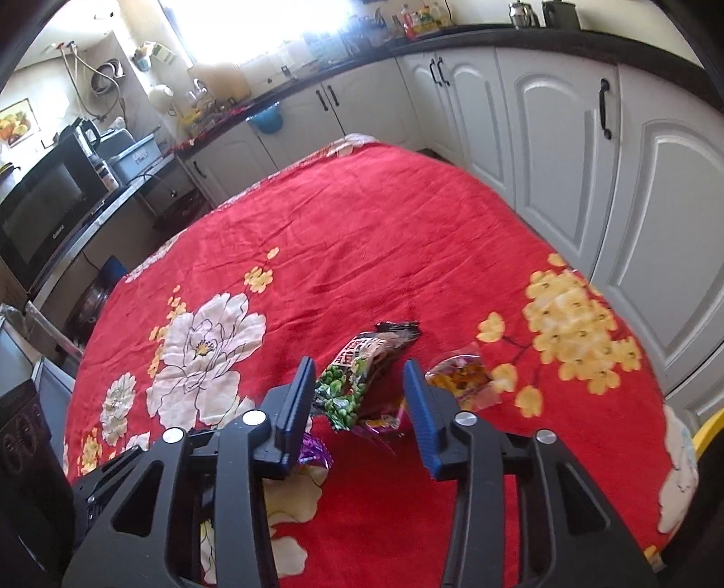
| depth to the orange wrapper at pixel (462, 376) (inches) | 5.6 |
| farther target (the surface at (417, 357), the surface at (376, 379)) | surface at (417, 357) |
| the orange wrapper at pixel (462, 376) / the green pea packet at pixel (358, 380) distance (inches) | 2.3 |
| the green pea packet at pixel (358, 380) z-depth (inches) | 5.2 |
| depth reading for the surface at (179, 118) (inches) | 51.2 |
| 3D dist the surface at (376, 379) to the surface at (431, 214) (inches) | 6.4 |
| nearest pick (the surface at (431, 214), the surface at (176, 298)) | surface at (431, 214) |
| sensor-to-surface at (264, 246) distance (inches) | 12.6 |
